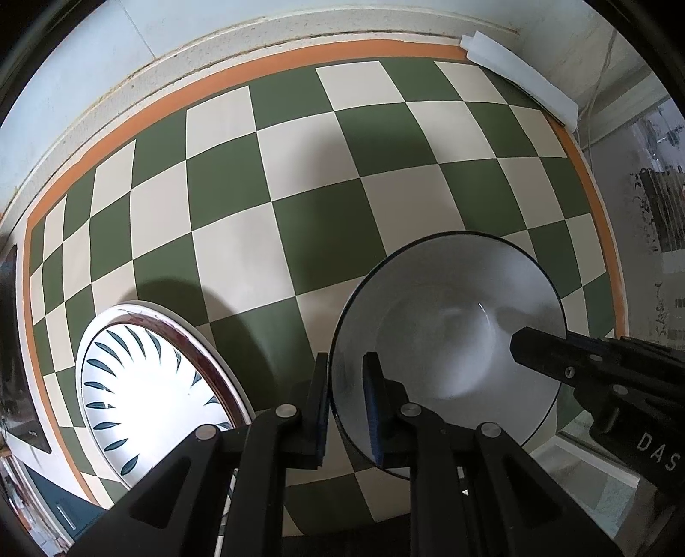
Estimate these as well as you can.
Operator: i need the depth for the point at (289, 438)
Robot: roughly 68 mm
Operator: Please tell me the depth of the point at (125, 233) as seen from the camera.
Robot: roughly 193 mm
Operator: dist the point at (320, 170) to the point at (207, 184)?
Robot: roughly 103 mm
Operator: What is the distance between the camera and the point at (564, 250)?
Robot: roughly 212 mm
